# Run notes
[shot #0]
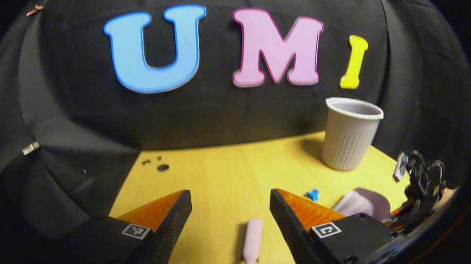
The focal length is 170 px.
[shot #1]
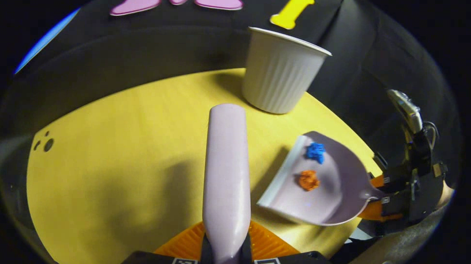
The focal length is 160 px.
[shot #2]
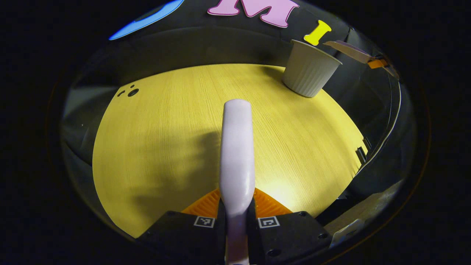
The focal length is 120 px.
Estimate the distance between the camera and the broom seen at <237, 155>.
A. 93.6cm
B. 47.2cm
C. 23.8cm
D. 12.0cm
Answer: D.
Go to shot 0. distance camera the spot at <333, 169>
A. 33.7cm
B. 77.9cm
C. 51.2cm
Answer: C.
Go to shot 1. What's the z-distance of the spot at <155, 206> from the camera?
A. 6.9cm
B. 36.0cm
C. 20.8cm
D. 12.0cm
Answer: C.
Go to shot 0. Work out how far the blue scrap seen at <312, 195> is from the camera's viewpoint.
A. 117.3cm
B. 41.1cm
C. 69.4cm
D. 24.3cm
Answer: B.
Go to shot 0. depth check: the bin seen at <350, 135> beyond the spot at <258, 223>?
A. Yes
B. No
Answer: A.
